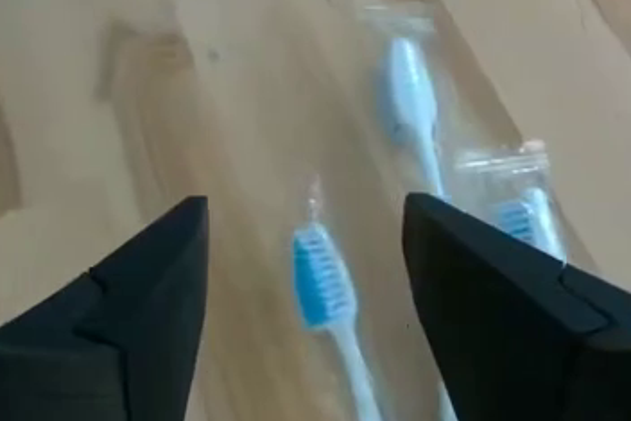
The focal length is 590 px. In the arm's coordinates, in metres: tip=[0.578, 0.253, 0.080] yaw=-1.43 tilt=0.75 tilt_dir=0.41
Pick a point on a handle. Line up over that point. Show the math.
Handle: at (359, 373)
Going straight down, the gripper lands at: (356, 271)
Offset right in the picture ≈ 0.000 m
Offset up in the picture ≈ -0.028 m
Picture right, in the arm's axes = (cos(yaw), sin(yaw)) = (cos(-1.43), sin(-1.43)) = (0.140, -0.990)
Picture up, in the arm's axes = (-sin(yaw), cos(yaw)) = (0.990, 0.140)
Move = offset right × picture right + offset up × picture up = 0.000 × (0.140, -0.990) + (-0.028) × (0.990, 0.140) = (-0.028, -0.004) m
New position = tip + move = (0.578, 0.253) + (-0.028, -0.004) = (0.550, 0.249) m
Length of the move = √((-0.028)² + (-0.004)²) = 0.028 m
Lined up before moving (within 0.02 m)? 0.028 ≥ 0.02, so no
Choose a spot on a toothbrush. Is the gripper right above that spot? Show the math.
Toothbrush: at (323, 283)
Going straight down, the gripper lands at: (356, 271)
Offset right in the picture ≈ -0.009 m
Offset up in the picture ≈ -0.004 m
Picture right, in the arm's axes = (cos(yaw), sin(yaw)) = (cos(-1.43), sin(-1.43)) = (0.140, -0.990)
Picture up, in the arm's axes = (-sin(yaw), cos(yaw)) = (0.990, 0.140)
Move = offset right × picture right + offset up × picture up = -0.009 × (0.140, -0.990) + (-0.004) × (0.990, 0.140) = (-0.005, 0.008) m
New position = tip + move = (0.578, 0.253) + (-0.005, 0.008) = (0.573, 0.261) m
Length of the move = √((-0.005)² + 0.008²) = 0.009 m
Lined up (within 0.02 m)? 0.009 < 0.02, so yes
